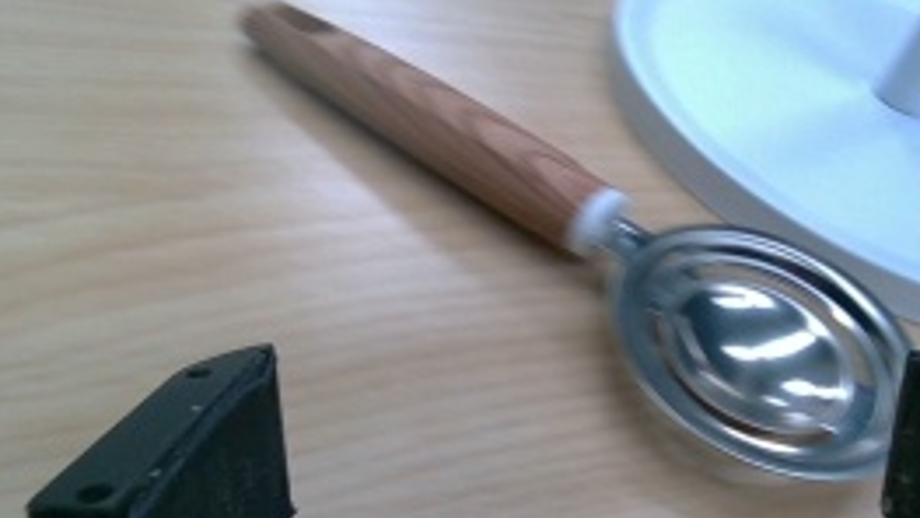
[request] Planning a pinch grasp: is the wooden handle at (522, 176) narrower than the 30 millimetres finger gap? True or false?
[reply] True
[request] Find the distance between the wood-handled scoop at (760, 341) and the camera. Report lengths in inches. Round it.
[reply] About 7 inches
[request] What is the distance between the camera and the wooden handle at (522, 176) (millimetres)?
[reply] About 178 millimetres
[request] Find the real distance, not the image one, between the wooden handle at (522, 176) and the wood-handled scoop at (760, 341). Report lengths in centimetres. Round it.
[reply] About 7 centimetres
